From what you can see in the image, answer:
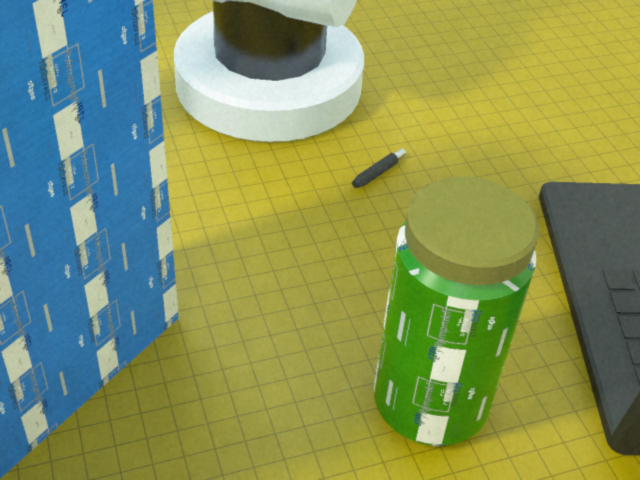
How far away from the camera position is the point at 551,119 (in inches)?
27.62

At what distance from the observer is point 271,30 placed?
0.629m

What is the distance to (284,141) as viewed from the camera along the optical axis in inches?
26.14

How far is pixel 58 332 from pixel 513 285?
216 millimetres

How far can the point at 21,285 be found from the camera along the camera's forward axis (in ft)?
1.338

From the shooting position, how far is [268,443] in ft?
1.593

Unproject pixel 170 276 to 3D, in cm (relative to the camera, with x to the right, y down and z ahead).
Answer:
(-8.3, 2.0, 51.2)

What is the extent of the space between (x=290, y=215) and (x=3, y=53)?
0.292 m

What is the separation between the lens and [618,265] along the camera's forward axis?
577mm

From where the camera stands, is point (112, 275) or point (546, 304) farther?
point (546, 304)

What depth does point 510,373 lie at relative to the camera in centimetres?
52.7

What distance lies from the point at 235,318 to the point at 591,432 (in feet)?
0.687

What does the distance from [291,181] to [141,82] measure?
23.0cm

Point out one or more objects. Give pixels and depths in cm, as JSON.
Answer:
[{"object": "jar", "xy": [453, 307], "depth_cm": 40.8}]

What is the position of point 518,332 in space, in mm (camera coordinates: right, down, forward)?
(118, 55, 549)

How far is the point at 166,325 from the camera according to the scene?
53.3 cm

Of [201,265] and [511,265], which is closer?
[511,265]

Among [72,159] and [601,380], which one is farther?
[601,380]
